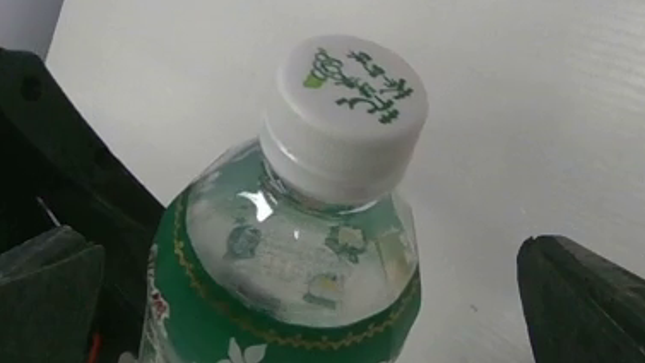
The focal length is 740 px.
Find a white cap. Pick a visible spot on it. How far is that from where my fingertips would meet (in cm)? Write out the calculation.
Where the fingertips would meet: pixel (307, 235), depth: about 14.9 cm
White cap: pixel (348, 100), depth: about 13.4 cm
Ahead = object depth - fingertip depth = 13.4 - 14.9 = -1.5 cm
Right of the fingertips: about 0.8 cm
Down from the fingertips: about -2.6 cm
Straight-line distance = sqrt(ahead^2 + right^2 + down^2) = sqrt((-1.5)^2 + 0.8^2 + (-2.6)^2) = 3.1 cm
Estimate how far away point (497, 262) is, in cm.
37.2
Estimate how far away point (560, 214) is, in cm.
35.1
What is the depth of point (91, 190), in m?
0.229
